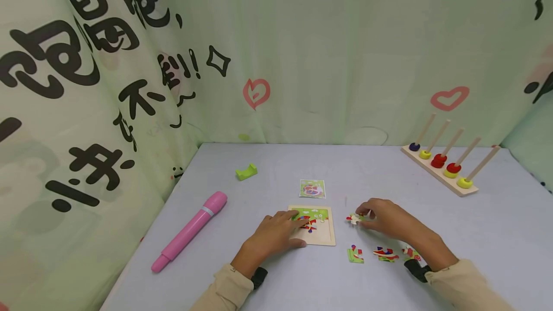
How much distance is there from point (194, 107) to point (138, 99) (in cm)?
18.3

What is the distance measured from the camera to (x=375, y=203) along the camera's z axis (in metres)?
0.443

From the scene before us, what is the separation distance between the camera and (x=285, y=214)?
48.0 cm

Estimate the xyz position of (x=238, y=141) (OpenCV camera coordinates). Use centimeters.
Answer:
(-11.5, -5.5, 78.7)

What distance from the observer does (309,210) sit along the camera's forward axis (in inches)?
21.27

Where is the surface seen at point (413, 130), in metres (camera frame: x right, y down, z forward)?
(0.436, -0.083, 0.638)

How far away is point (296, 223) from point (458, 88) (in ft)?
1.883

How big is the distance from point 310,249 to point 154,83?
23.29 inches

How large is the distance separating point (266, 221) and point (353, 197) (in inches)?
9.94

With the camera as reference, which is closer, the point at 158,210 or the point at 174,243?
the point at 174,243

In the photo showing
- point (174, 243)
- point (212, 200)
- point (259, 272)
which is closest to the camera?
point (259, 272)

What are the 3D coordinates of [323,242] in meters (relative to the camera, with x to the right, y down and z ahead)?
(0.123, 0.220, 0.476)

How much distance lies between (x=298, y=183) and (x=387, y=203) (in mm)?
246

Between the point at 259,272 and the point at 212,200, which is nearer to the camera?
the point at 259,272

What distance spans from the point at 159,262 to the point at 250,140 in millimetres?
476

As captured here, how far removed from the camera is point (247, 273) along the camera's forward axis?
0.369 m

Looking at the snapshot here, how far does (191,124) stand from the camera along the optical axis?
0.741m

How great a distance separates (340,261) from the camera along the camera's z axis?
44.4 cm

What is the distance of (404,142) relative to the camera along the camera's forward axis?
26.25 inches

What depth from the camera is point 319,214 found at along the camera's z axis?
53.0 centimetres

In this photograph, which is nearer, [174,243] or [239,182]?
[174,243]

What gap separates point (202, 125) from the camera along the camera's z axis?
74.1 cm

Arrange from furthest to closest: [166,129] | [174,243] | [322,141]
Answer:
[322,141]
[166,129]
[174,243]
